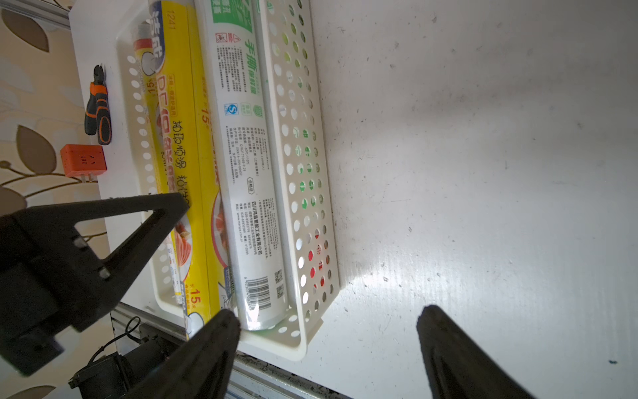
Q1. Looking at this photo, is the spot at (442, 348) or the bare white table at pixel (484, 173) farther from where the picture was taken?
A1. Looks like the bare white table at pixel (484, 173).

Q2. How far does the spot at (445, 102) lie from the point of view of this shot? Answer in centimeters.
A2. 18.2 centimeters, roughly.

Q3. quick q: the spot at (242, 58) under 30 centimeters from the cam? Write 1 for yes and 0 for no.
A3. 1

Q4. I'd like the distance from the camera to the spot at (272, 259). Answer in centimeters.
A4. The depth is 19.9 centimeters.

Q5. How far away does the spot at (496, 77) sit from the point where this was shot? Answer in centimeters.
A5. Roughly 16.5 centimeters from the viewpoint.

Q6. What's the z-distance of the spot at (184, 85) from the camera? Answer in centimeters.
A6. Close to 18.2 centimeters.

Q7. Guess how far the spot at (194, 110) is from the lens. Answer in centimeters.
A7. About 18.5 centimeters from the camera.

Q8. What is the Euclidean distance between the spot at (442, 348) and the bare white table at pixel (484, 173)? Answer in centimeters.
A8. Just about 14.5 centimeters.

